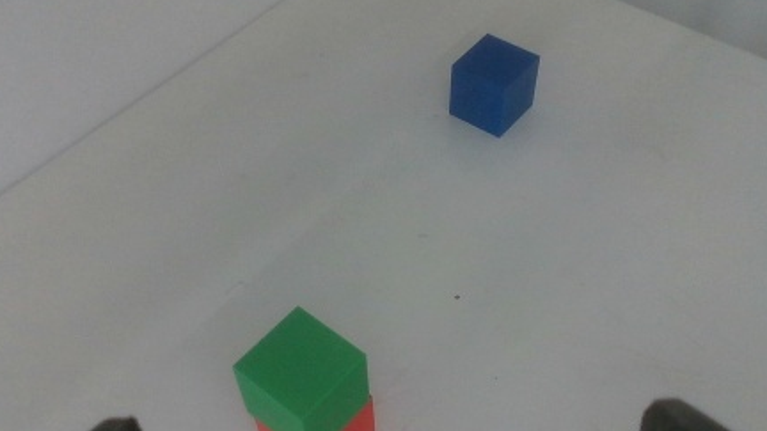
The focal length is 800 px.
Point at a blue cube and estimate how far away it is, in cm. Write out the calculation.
Location: (494, 84)
Edges: (474, 125), (510, 42)
Span in the image = √((510 − 474)² + (125 − 42)²) = 90 px
True span ≈ 7.2 cm
Distance = focal length × true span / span in the image = 800 × 7.2 / 90 = 64.0 cm
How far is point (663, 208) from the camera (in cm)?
60.5
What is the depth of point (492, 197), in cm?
62.8
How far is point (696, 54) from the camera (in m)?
0.709
